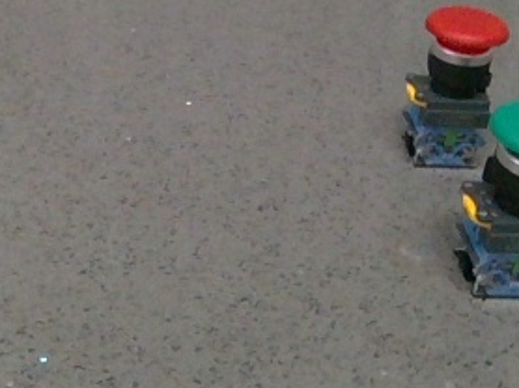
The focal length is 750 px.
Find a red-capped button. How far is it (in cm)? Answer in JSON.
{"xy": [467, 30], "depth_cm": 35.1}
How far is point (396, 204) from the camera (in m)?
0.353
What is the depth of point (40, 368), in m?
0.267
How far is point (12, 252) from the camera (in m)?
0.321
